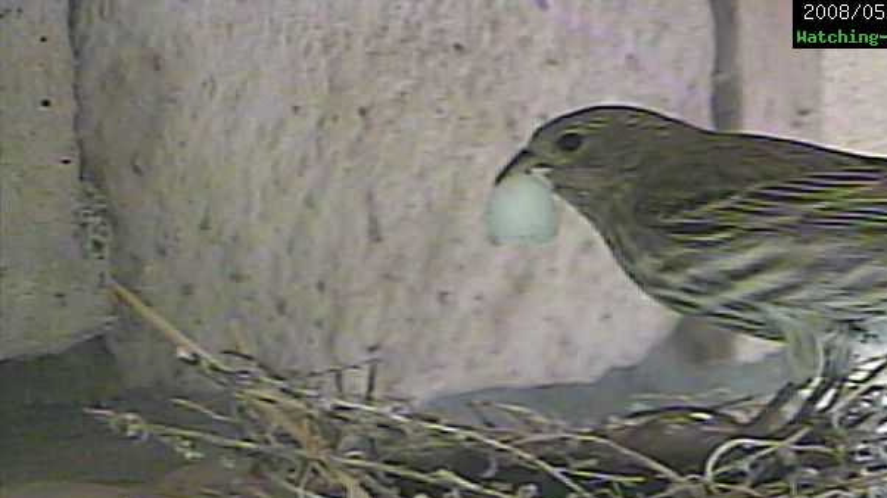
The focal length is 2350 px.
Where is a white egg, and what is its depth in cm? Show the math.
Location: (522, 211)
Opposite edges: (486, 224), (553, 198)
Apparent span = sqrt((553 - 486)^2 + (224 - 198)^2) = 72 px
True span: about 1.4 cm
Depth = focal length * true span / apparent span = 2350 * 1.4 / 72 = 45.7 cm
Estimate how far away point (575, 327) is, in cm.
51.7
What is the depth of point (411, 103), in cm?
49.6
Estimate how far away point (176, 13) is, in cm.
47.4
